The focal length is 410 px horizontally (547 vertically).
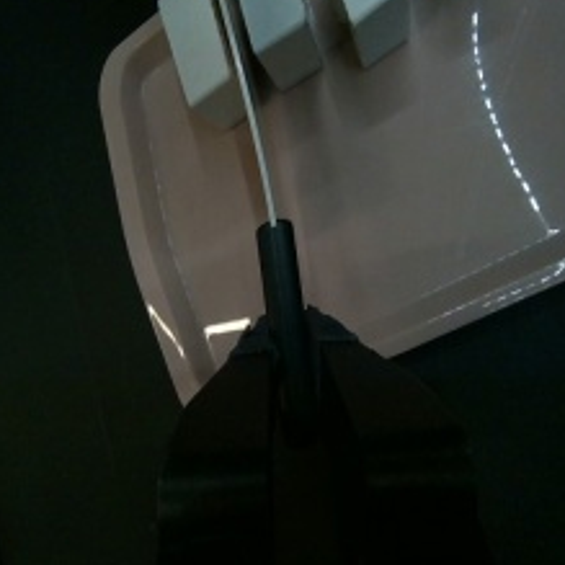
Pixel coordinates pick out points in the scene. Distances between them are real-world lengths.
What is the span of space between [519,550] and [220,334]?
0.13 meters

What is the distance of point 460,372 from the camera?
0.16 meters

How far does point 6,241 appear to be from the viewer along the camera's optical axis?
223 millimetres

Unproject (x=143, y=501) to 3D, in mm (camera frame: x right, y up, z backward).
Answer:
(-70, -83, -201)

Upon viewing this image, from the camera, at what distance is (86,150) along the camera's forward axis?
0.21m

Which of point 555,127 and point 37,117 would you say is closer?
point 555,127

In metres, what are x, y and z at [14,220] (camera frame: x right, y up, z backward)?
(-0.148, 0.026, -0.221)

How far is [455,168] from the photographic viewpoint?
6.06 inches

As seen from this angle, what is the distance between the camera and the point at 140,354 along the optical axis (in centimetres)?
20.0

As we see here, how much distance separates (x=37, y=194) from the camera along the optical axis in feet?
0.71

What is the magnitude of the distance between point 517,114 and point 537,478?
0.332 feet

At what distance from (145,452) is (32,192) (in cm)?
12.2

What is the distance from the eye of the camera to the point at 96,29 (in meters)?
0.20

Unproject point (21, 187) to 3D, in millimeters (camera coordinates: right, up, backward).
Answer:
(-143, 39, -219)

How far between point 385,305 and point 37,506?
20.8 centimetres

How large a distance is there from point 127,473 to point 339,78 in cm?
17.4

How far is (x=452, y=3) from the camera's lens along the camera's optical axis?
152mm

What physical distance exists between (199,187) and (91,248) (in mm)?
69

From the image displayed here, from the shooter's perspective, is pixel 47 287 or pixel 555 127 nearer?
pixel 555 127

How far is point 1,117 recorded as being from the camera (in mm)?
221
